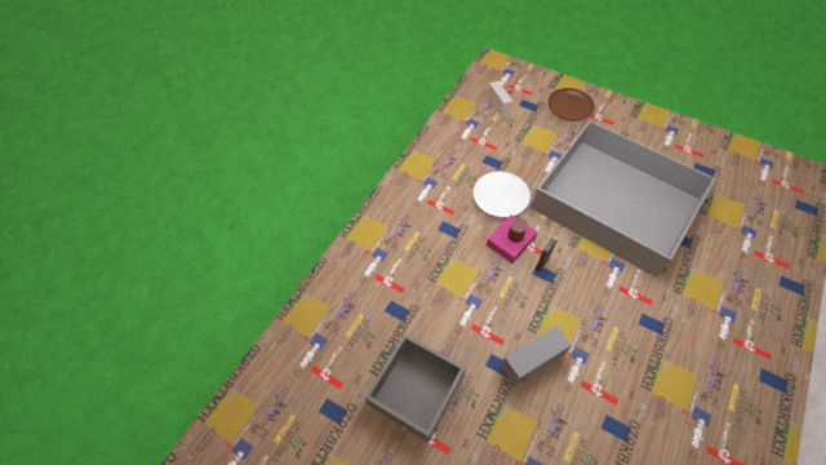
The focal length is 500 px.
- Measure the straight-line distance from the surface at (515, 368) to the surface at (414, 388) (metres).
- 0.203 meters
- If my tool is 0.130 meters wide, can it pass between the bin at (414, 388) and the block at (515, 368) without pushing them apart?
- Nope
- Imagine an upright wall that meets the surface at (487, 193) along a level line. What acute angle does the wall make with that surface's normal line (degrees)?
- 2 degrees
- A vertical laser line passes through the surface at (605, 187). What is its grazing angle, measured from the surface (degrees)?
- 90 degrees
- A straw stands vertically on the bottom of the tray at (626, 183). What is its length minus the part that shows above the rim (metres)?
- 0.077 meters
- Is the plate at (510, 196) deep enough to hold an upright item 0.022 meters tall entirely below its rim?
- Nope
